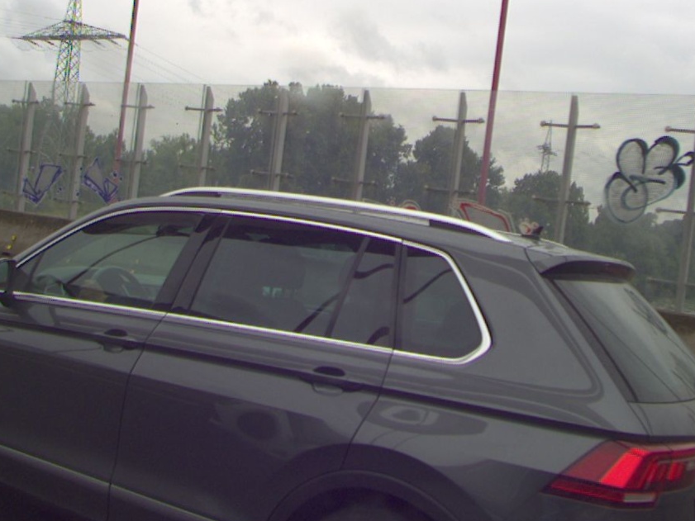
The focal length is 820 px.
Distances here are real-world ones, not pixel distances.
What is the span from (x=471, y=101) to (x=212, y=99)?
20.0 feet

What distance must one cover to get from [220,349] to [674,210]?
36.3ft

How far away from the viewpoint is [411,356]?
2.40m

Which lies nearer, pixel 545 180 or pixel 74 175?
pixel 545 180

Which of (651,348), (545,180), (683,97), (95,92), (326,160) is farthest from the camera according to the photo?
(326,160)

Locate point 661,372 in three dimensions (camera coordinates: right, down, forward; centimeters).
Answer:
(86, 30, 225)

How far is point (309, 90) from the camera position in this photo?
7899 centimetres

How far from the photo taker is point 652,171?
12586 millimetres

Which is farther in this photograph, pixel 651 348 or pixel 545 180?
pixel 545 180

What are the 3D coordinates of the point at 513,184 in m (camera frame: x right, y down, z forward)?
(2.79, -1.23, 13.63)

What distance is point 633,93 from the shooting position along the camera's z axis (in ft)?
41.6

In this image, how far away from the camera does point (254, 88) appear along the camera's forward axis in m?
68.3

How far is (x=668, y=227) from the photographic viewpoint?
12.5 meters

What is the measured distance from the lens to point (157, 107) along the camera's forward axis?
18235 millimetres

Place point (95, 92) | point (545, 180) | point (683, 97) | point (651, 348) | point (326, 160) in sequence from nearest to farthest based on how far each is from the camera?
point (651, 348) → point (683, 97) → point (545, 180) → point (95, 92) → point (326, 160)

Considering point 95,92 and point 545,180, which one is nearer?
point 545,180

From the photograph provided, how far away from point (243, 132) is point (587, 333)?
67.8m

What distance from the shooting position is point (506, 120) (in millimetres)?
13702

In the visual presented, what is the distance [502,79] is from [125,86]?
28.7 feet

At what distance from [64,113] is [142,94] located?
250 cm

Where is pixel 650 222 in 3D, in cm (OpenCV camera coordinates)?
(468, -57, 1257)

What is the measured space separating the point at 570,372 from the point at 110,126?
17898 mm

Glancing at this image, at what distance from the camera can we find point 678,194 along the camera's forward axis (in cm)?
1238
